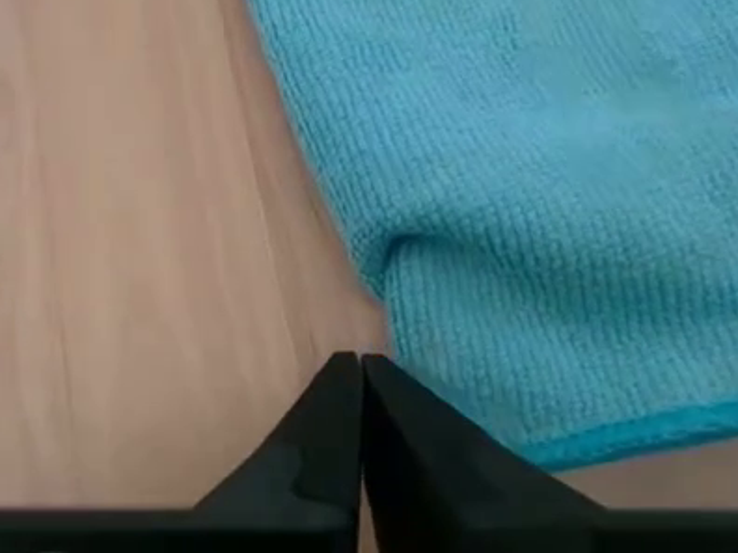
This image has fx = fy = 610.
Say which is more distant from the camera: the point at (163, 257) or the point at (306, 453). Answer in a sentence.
Between the point at (306, 453) and the point at (163, 257), the one that lies farther from the camera is the point at (163, 257).
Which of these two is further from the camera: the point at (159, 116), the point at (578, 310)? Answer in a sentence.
Of the point at (159, 116) and the point at (578, 310), the one farther from the camera is the point at (159, 116).
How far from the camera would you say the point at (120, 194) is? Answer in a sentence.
The point at (120, 194) has a depth from the camera of 130mm.
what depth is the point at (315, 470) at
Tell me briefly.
The scene depth at the point at (315, 470) is 63mm.
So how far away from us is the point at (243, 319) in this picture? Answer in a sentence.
Seen from the camera, the point at (243, 319) lies at a depth of 122mm.
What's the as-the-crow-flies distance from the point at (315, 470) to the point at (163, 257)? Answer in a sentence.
Measured point to point, the point at (315, 470) and the point at (163, 257) are 77mm apart.
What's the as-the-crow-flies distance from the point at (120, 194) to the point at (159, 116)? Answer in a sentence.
The 3D distance between the point at (120, 194) and the point at (159, 116) comes to 20mm.
